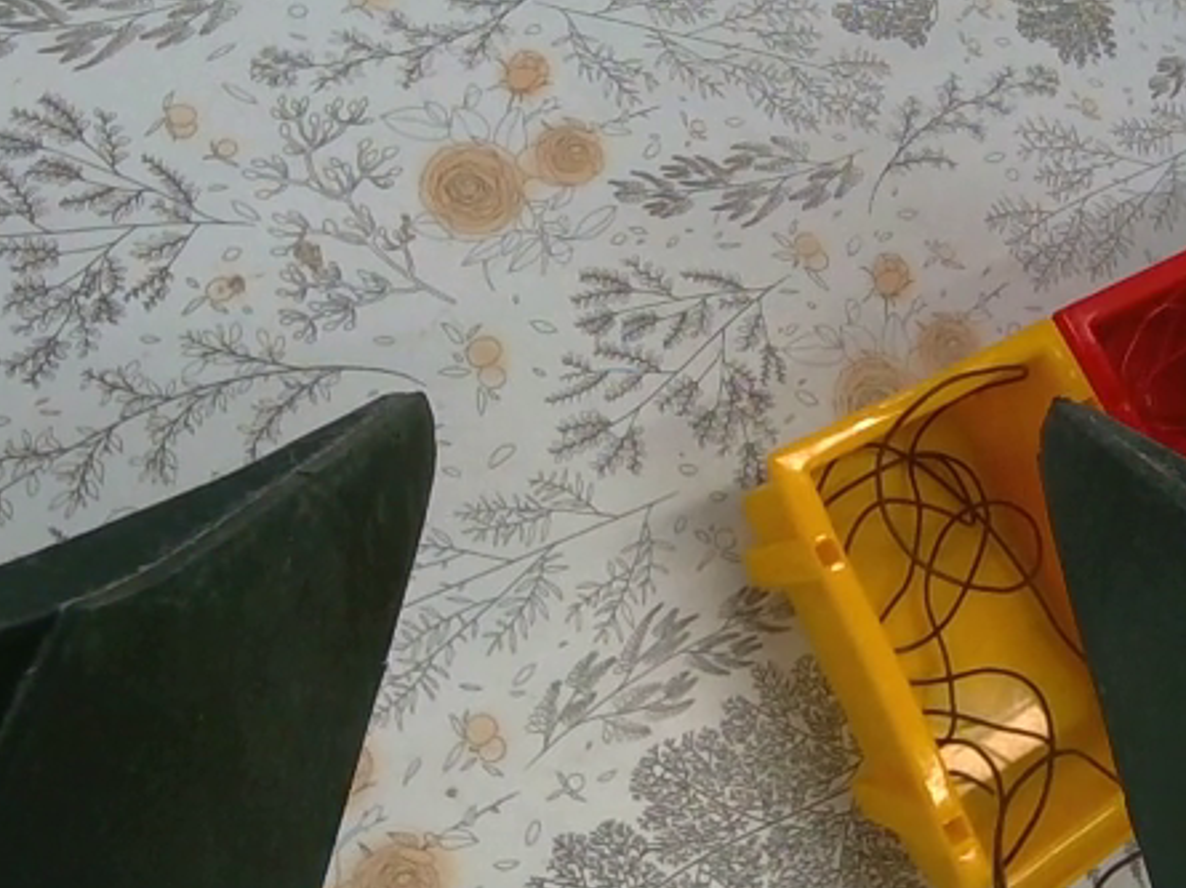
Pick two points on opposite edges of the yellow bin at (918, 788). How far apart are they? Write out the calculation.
Physical size ≈ 17.4 cm
Opposite edges: (882, 404), (1099, 859)
Size in pixels = √((1099 - 882)² + (859 - 404)²) = 504 px
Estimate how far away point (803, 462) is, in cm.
32.4
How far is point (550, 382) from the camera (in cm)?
39.1
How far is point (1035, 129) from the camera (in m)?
0.490
